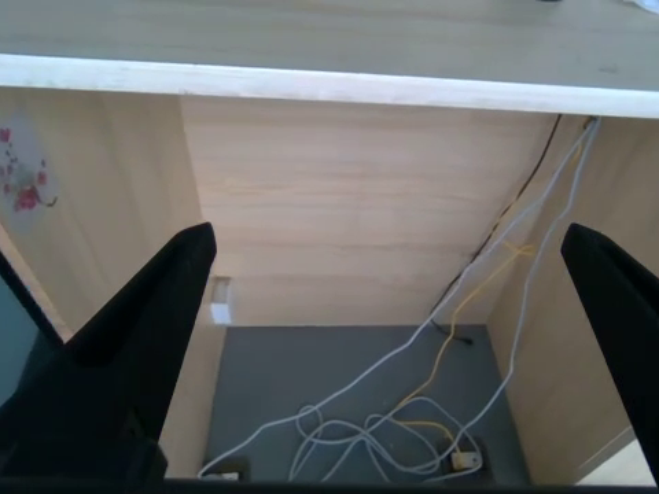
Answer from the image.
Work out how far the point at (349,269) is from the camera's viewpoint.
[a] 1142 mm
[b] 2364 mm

a

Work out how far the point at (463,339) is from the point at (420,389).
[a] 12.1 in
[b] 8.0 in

b

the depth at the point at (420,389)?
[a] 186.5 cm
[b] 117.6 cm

b

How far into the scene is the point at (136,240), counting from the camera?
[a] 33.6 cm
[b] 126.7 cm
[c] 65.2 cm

c

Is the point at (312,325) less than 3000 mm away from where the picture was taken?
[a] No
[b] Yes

b

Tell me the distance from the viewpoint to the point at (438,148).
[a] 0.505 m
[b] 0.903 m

b

